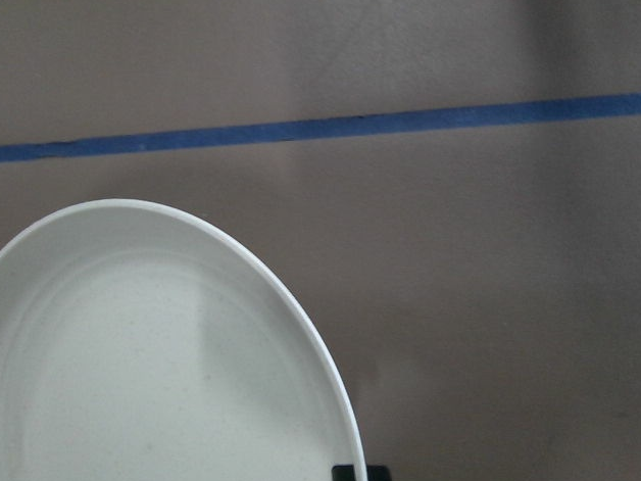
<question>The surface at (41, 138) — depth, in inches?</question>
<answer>10.4 in</answer>
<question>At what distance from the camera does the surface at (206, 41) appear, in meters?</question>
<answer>0.252 m</answer>
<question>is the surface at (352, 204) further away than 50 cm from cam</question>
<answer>No</answer>
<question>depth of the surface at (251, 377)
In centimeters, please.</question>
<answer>19.4 cm</answer>
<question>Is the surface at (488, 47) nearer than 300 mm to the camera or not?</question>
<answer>Yes</answer>
